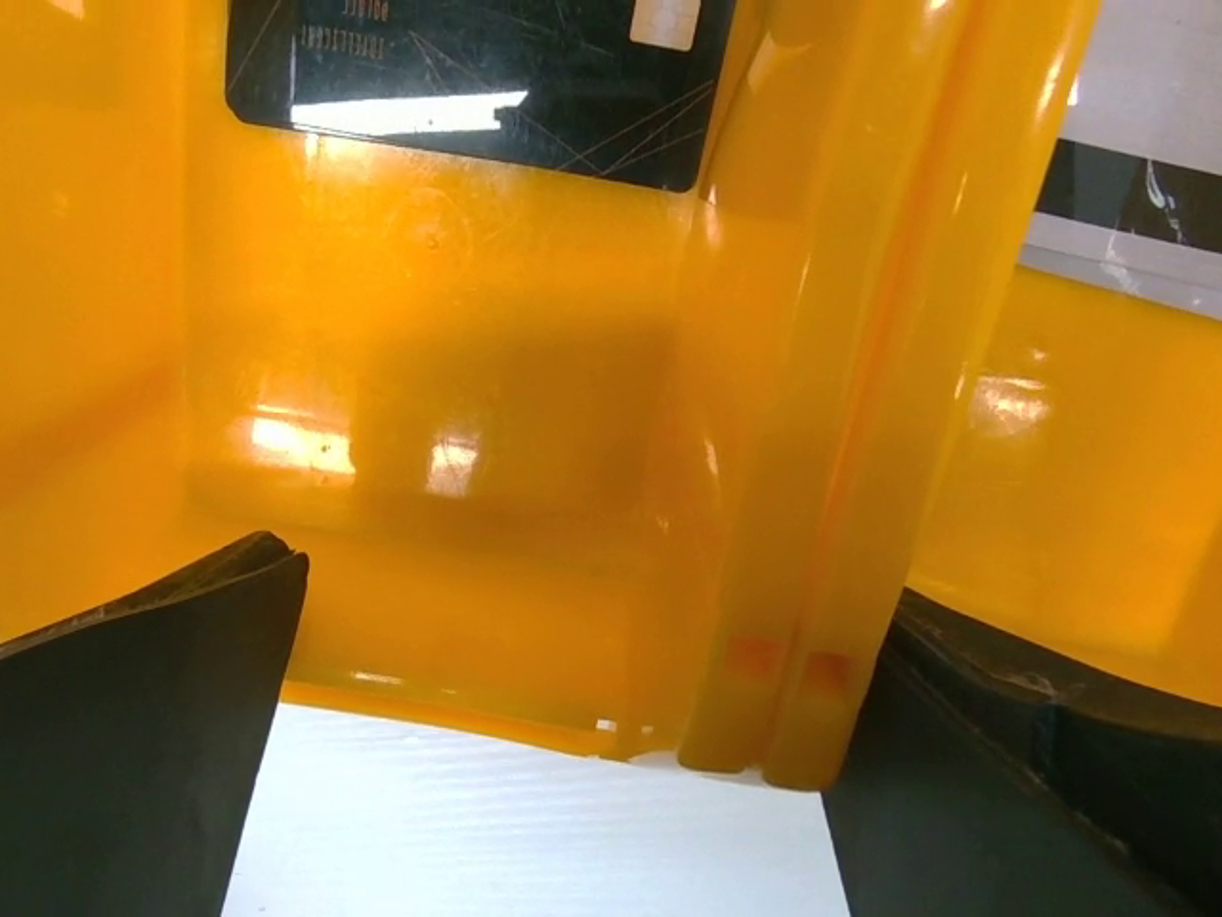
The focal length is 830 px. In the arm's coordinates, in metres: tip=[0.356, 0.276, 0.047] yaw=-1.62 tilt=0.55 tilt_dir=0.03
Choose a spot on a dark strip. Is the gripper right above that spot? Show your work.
Dark strip: pixel (1110, 190)
Where the gripper would land: (544, 496)
Error right in the picture ≈ 0.107 m
Error up in the picture ≈ 0.064 m
Picture right, in the arm's axes = (cos(yaw), sin(yaw)) = (cos(-1.62), sin(-1.62)) = (-0.049, -0.999)
Picture up, in the arm's axes = (-sin(yaw), cos(yaw)) = (0.999, -0.049)
Move = error right · picture right + error up · picture up = 0.107 · (-0.049, -0.999) + 0.064 · (0.999, -0.049) = (0.059, -0.110) m
Target = tip + move = (0.356, 0.276) + (0.059, -0.110) = (0.415, 0.166) m
Distance to move = √(0.059² + (-0.110)²) = 0.125 m
Lined up (within 0.02 m)? 0.125 ≥ 0.02, so no
